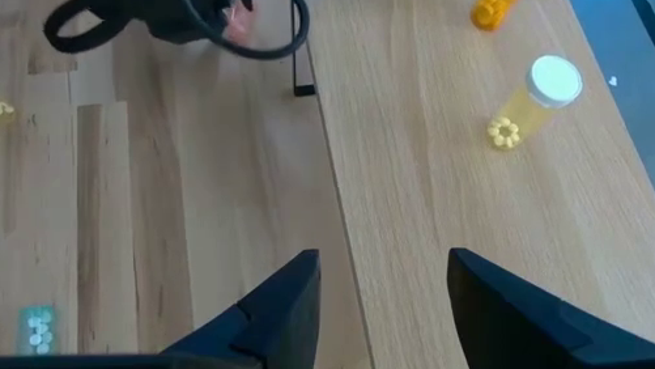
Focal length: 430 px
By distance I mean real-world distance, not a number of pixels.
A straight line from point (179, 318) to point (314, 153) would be 18.6 cm long.
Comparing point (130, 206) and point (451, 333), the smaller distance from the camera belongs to point (451, 333).
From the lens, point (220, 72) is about 43.5 cm away.
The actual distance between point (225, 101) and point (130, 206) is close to 13.2 cm.
